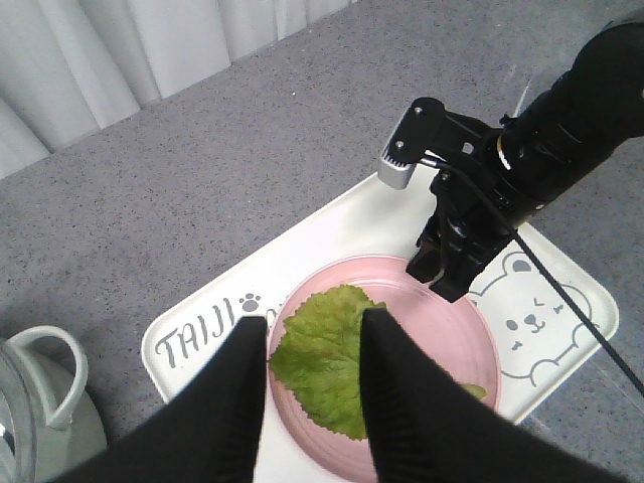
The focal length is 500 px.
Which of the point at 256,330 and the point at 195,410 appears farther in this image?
the point at 256,330

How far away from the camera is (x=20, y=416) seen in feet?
1.042

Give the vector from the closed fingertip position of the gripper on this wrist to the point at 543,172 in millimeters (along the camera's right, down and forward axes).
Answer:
(140, -59, 179)

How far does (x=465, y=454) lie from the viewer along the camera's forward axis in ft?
0.211

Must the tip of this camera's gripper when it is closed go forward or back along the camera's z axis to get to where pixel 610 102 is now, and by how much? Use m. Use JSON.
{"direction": "forward", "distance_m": 0.135}

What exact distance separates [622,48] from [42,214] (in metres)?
0.537

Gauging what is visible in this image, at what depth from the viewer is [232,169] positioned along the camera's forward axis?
563mm

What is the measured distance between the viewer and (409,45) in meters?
0.655

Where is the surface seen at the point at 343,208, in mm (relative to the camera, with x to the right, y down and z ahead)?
(37, -13, 525)

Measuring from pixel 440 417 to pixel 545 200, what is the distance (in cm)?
27.9

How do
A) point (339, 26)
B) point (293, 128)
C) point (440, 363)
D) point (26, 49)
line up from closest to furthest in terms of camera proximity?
1. point (440, 363)
2. point (26, 49)
3. point (293, 128)
4. point (339, 26)

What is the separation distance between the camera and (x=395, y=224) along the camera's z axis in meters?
0.513

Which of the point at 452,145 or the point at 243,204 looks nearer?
the point at 452,145

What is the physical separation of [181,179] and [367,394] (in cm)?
48.4

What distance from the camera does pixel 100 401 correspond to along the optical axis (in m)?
0.441

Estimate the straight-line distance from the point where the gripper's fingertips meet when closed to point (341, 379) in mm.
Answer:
319

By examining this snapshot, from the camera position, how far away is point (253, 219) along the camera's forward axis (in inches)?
20.79

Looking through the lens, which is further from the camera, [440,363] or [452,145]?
[440,363]

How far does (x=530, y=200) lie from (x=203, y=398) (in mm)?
289

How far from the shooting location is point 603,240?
0.494m

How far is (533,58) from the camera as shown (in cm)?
63.4

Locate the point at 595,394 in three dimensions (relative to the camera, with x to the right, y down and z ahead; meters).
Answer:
(0.239, 0.144, 0.419)

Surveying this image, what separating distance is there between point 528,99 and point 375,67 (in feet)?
0.615

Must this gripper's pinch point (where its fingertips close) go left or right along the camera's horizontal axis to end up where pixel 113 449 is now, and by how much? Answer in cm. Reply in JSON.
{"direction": "left", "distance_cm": 2.6}

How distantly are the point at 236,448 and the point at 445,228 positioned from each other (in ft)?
0.978

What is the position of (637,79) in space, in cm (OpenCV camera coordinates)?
(15.9, -6.9, 24.3)

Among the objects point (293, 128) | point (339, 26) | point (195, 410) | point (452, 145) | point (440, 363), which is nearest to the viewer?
point (195, 410)
